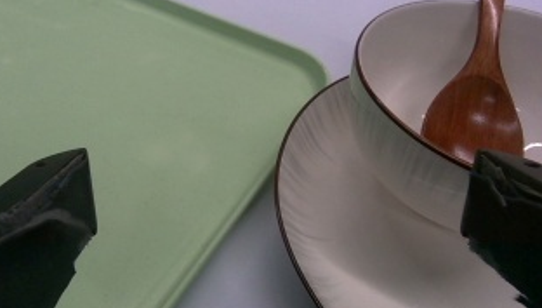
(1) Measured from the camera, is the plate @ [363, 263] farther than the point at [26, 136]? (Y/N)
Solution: N
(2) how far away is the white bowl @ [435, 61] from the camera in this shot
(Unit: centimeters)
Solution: 19.6 centimeters from the camera.
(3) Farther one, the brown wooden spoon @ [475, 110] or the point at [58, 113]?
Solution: Looks like the point at [58, 113].
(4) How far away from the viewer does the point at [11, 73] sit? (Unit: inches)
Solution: 9.3 inches, roughly.
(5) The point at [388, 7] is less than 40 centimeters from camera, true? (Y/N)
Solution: Y
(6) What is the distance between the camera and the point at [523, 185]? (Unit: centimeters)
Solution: 7.9 centimeters, roughly.
